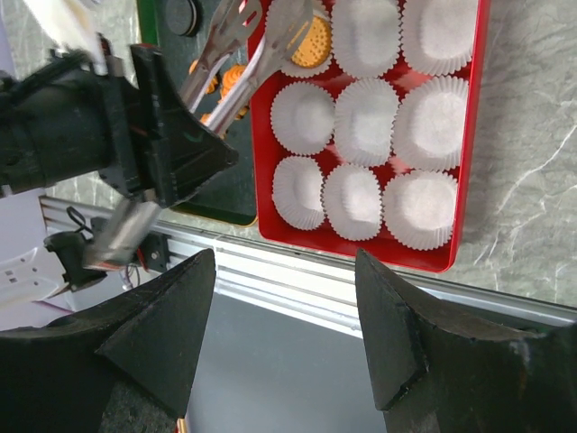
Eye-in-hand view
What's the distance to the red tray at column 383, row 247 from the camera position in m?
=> 0.356
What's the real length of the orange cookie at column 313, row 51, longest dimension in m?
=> 0.044
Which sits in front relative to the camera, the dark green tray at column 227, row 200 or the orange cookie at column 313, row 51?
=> orange cookie
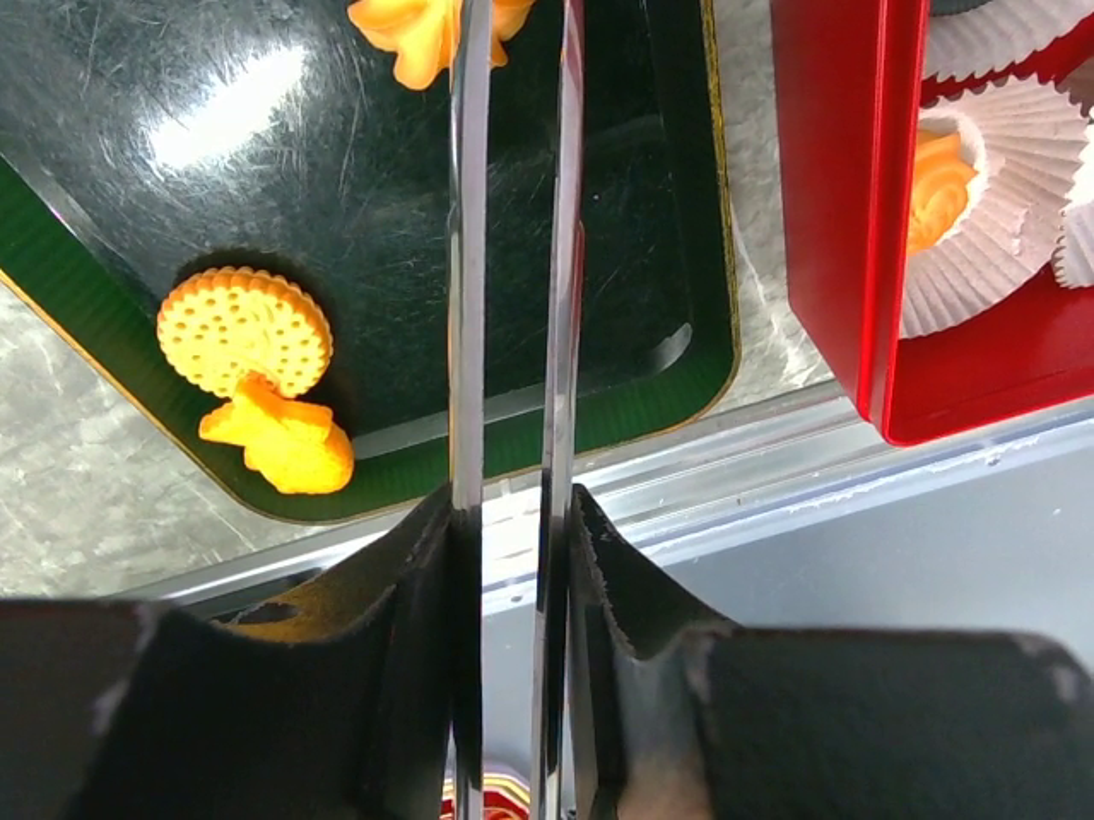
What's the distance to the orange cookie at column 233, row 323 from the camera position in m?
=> 0.194
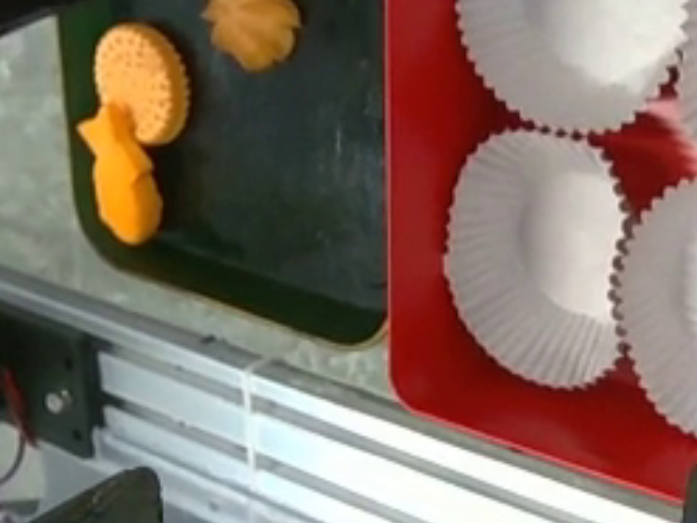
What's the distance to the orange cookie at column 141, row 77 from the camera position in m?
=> 0.445
